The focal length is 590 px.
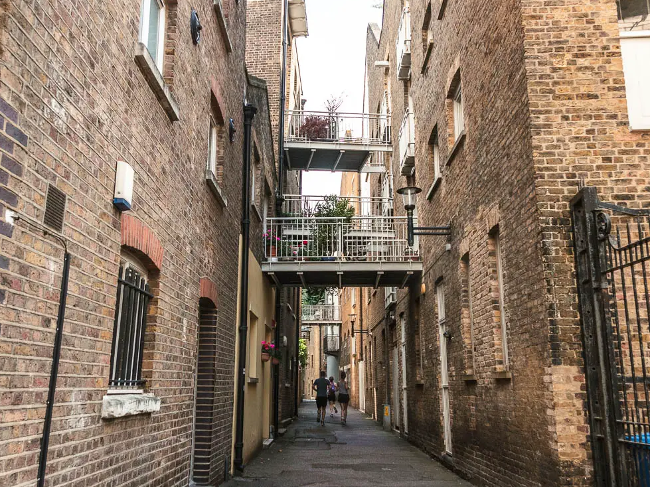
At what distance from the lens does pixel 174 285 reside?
6.24 metres

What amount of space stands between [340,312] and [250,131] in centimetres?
2982

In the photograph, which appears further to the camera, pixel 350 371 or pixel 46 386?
pixel 350 371

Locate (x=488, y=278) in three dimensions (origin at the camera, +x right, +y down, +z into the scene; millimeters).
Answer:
(2310, 501, 8320)

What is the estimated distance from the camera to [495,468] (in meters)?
7.76

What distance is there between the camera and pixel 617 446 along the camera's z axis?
5409 mm

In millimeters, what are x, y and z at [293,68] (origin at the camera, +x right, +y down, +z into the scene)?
(-1218, -6708, 22585)

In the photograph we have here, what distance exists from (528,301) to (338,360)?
36.4 m

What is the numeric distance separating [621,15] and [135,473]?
23.6 feet

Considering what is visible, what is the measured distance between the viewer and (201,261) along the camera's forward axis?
7.53 metres

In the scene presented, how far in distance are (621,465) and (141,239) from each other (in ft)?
15.5

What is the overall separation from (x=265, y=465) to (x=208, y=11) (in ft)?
25.4

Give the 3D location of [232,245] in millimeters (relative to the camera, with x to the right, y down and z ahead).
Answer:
(-1550, 28, 9921)

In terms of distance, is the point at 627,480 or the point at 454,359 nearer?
the point at 627,480

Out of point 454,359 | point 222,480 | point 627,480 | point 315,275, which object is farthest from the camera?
point 315,275

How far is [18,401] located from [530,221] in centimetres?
535

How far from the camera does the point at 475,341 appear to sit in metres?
9.14

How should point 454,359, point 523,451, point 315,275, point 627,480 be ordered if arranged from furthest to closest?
point 315,275 → point 454,359 → point 523,451 → point 627,480

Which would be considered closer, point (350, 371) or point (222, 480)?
point (222, 480)

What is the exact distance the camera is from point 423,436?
13182 millimetres

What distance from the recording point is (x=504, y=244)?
24.8ft

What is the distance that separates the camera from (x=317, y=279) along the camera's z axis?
14.4m

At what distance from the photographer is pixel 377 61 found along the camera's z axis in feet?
69.5
